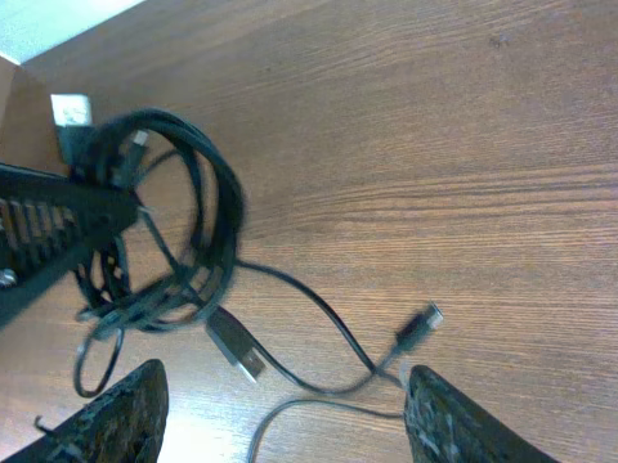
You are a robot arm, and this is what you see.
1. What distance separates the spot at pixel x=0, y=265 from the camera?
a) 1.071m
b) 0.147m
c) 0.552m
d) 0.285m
b
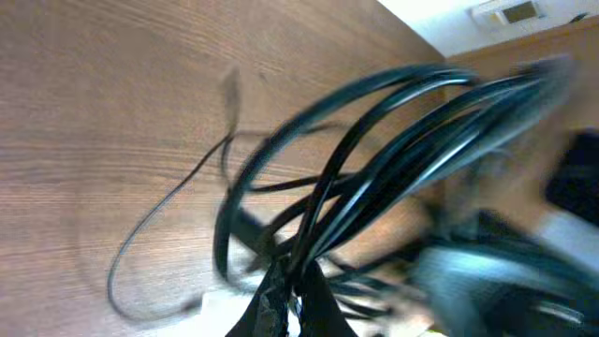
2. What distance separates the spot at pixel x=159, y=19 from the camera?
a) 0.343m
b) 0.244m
a
